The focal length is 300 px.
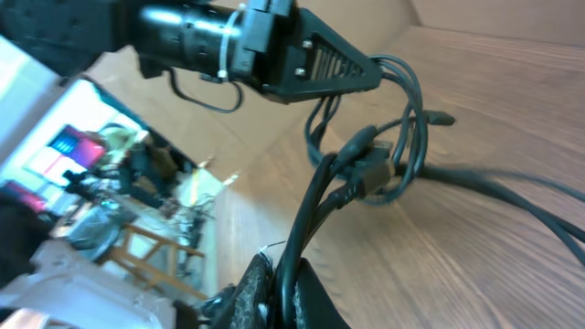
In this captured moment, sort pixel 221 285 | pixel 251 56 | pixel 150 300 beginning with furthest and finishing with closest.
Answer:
pixel 221 285
pixel 150 300
pixel 251 56

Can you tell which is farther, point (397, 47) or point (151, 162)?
point (151, 162)

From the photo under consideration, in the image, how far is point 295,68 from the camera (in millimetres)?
225

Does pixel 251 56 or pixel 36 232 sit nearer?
pixel 251 56

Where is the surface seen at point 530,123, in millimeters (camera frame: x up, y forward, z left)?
(60, 447, -367)

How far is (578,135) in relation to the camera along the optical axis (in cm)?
39.5

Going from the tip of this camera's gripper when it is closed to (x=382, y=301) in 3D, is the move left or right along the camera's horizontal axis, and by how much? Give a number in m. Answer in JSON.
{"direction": "right", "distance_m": 0.132}

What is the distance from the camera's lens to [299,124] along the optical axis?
92.5 cm

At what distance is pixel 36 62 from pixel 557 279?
524 mm

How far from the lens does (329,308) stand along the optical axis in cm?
6.3

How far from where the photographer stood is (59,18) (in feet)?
0.674

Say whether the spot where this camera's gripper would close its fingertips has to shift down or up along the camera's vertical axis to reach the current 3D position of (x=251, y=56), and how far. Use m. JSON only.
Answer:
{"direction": "up", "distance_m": 0.109}

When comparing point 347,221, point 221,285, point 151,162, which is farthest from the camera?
point 151,162

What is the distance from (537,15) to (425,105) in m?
0.224

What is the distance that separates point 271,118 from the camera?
3.001 feet

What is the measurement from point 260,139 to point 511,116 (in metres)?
0.643

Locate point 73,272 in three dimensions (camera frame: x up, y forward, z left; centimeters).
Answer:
(-12.2, 32.6, 24.0)

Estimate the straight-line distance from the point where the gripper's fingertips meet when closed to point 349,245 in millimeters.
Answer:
447

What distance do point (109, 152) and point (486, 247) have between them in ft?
12.632

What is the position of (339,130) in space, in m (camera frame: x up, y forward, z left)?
(0.085, 0.767, -0.128)

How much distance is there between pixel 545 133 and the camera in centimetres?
42.3

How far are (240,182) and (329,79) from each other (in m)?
0.731

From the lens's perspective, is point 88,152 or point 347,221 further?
point 88,152

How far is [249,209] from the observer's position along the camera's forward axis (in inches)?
31.25

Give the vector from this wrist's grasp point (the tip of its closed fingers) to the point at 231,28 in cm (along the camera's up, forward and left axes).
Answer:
(13.5, 12.6, 4.3)

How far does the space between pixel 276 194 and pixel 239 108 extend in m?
0.288

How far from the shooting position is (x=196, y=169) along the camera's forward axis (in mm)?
3815
